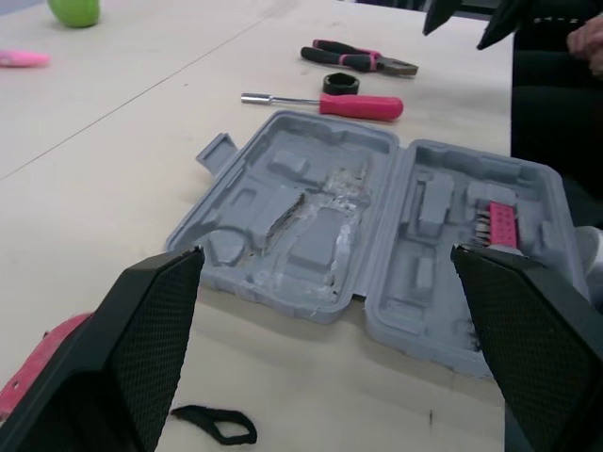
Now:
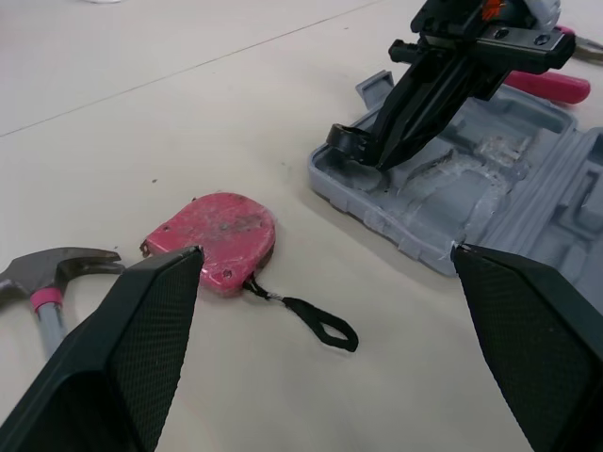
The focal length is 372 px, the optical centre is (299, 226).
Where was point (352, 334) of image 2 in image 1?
[250, 425]
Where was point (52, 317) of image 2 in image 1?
out of view
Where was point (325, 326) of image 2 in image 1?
[221, 425]
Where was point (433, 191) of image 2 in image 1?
[295, 241]
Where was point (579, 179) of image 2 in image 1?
[412, 193]
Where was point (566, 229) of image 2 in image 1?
[414, 241]
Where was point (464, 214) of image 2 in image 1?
[327, 255]
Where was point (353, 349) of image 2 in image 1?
[254, 441]
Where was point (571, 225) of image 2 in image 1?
[416, 237]
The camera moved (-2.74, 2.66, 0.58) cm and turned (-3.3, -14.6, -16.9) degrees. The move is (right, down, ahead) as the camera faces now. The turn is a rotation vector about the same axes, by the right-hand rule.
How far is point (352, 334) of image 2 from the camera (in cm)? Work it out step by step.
Same point in image 1: (250, 425)
Lens distortion: small
Corrected for the turn = (250, 425) rotated by (3.3, 14.6, 16.9) degrees = (294, 387)
Parallax in x = 294 - 352 = -58 px
Pixels from centre = 294 - 299 = -5 px
Depth = (focal length * move right - pixels from centre * move ahead) / parallax = (372 * (-2.74) - (-5) * 0.58) / (-58) = (-1019.28 - (-2.9)) / (-58) = -1016.38 / (-58) = 17.5 cm
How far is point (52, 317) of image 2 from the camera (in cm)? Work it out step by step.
Same point in image 1: out of view, so can't triangulate
Depth: about 16.9 cm
